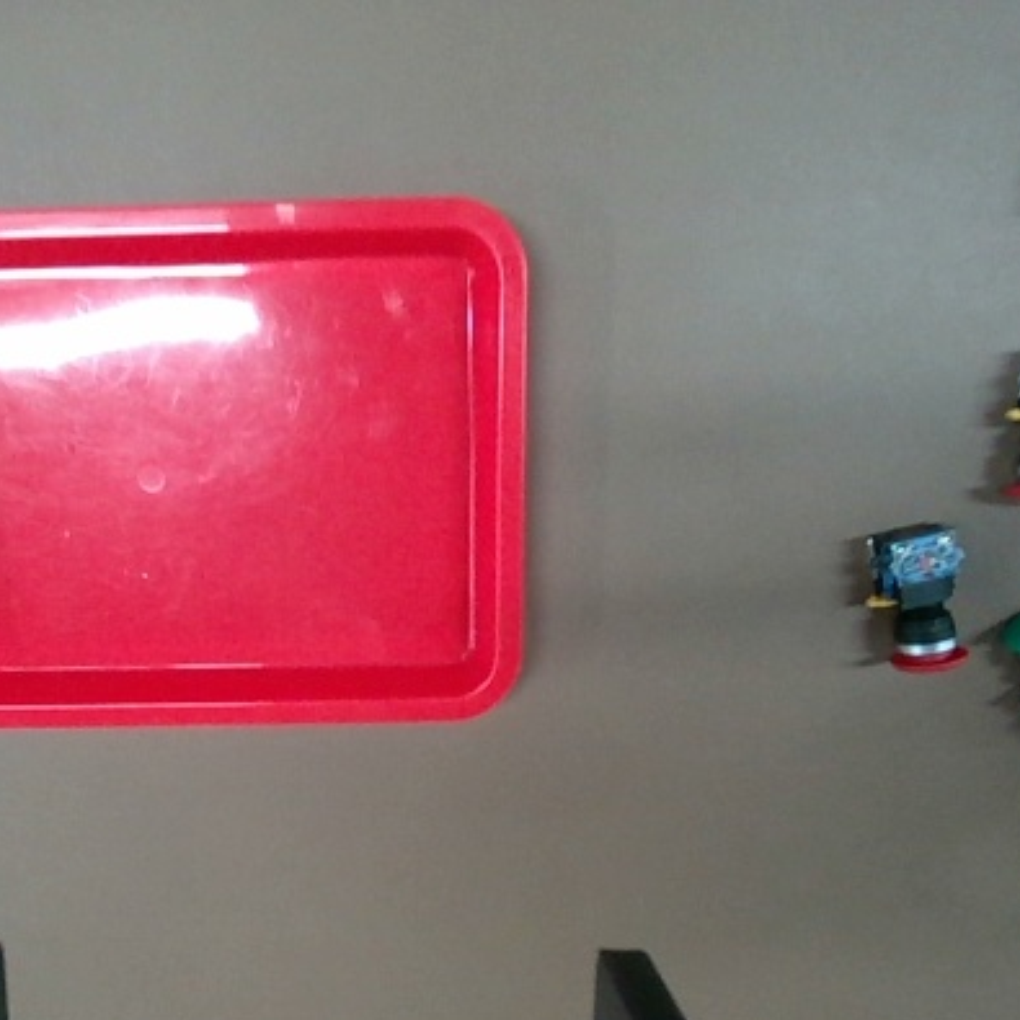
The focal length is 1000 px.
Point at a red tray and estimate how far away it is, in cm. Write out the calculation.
Location: (197, 450)
Edge pixels: (187, 208), (195, 722)
Apparent size = √((195 - 187)² + (722 - 208)²) = 514 px
True size ≈ 26.1 cm
Distance from the camera = focal length · true size / apparent size = 1000 · 26.1 / 514 = 50.8 cm
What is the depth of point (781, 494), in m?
0.542
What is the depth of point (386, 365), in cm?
52.3
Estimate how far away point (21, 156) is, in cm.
49.8
